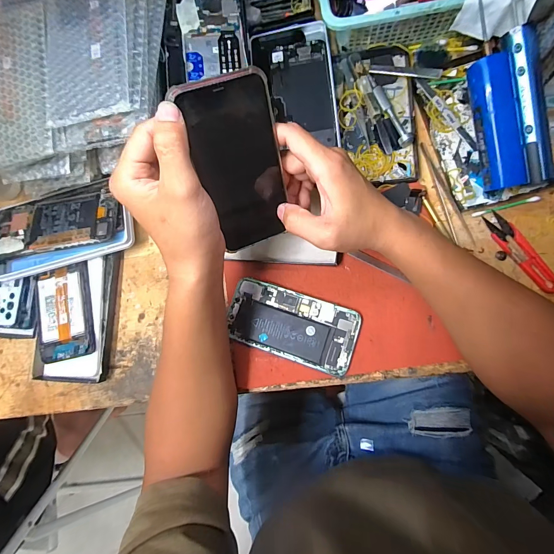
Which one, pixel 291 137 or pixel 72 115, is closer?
pixel 291 137

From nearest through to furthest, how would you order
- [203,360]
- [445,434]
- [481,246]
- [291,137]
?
[291,137] → [203,360] → [481,246] → [445,434]

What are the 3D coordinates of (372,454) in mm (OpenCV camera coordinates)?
(142, 260, 470)

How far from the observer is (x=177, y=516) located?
287 mm

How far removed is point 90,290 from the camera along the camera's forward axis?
411 millimetres

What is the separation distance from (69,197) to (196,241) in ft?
0.947

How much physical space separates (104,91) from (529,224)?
0.463 metres

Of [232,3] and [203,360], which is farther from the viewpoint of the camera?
[232,3]

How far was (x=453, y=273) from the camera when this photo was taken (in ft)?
0.896

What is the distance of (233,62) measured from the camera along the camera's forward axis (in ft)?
1.140

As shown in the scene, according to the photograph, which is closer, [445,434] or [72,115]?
[72,115]

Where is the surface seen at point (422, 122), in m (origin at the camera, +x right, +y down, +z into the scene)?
(0.176, -0.186, 0.368)

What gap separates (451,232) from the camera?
1.139 ft

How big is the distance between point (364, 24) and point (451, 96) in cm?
13.2

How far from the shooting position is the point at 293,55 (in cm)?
37.7

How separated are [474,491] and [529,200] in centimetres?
30.2

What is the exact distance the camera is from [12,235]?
1.347 feet

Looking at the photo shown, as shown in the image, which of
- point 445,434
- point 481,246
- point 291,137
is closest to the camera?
point 291,137

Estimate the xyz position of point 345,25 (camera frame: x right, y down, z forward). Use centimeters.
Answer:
(7.6, -27.5, 33.2)

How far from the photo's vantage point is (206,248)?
253 millimetres

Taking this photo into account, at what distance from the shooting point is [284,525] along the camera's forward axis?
33.4cm

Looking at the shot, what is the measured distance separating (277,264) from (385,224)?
14.7 centimetres

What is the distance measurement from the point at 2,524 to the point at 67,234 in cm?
55.9
